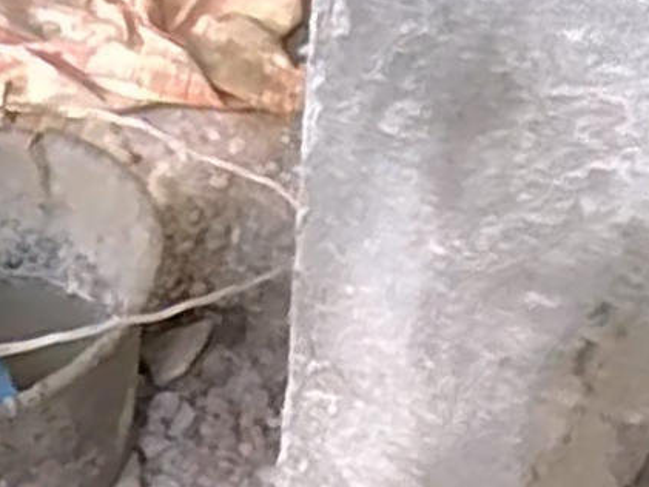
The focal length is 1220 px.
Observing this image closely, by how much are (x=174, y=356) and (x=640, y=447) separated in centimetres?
48.3

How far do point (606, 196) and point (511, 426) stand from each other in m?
0.10

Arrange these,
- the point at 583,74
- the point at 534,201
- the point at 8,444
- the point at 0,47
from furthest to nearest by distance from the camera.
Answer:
the point at 0,47
the point at 8,444
the point at 534,201
the point at 583,74

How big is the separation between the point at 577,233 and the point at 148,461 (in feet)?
1.66

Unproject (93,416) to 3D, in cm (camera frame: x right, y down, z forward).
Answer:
(-12.9, 9.7, 66.8)

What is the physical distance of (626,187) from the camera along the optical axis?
0.31m

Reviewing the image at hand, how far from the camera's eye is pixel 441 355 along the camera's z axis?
15.08 inches

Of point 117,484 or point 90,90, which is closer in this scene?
point 117,484

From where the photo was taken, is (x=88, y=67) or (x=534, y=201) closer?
(x=534, y=201)

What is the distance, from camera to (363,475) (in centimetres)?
44.6

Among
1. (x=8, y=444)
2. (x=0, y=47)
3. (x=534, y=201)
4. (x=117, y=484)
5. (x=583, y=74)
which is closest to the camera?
(x=583, y=74)

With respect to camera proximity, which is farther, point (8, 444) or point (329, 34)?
point (8, 444)

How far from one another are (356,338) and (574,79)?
12.9 cm

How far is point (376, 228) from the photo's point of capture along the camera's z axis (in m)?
0.36

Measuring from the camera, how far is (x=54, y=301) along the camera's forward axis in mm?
815

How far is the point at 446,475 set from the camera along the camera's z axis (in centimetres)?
42.6

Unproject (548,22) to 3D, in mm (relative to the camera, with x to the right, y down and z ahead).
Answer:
(51, -51, 289)

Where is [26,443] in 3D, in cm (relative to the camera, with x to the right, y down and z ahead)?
(-15.9, 10.7, 63.9)

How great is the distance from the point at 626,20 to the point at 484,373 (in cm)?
13.7

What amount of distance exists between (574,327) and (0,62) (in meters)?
0.67

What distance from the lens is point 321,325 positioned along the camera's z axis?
0.40 metres

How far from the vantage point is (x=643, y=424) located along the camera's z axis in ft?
1.24

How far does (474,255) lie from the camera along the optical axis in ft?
1.14
